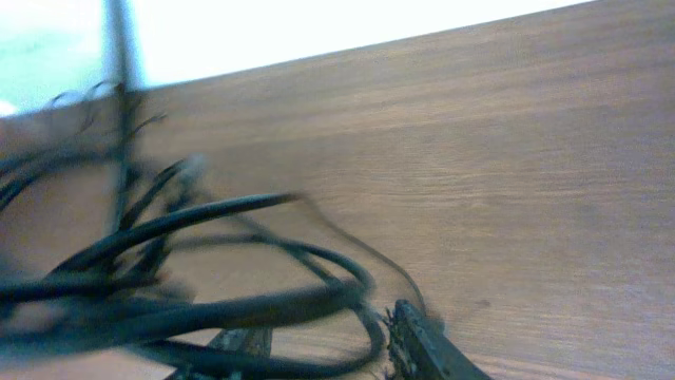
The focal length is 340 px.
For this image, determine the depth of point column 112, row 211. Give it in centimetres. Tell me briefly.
51.4 centimetres from the camera.
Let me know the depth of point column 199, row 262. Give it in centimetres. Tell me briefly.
Close to 42.1 centimetres.
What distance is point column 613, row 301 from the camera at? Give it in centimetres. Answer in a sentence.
Its depth is about 26.9 centimetres.
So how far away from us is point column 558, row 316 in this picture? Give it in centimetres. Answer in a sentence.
Point column 558, row 316 sits about 27.7 centimetres away.
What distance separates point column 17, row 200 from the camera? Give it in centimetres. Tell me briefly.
Approximately 61.5 centimetres.
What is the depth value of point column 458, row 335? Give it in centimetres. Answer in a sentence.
The camera is 29.5 centimetres from point column 458, row 335.
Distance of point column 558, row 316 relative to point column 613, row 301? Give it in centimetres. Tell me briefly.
Looks like 4.2 centimetres.
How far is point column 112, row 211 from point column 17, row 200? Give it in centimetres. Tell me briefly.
Around 25.9 centimetres, point to point.
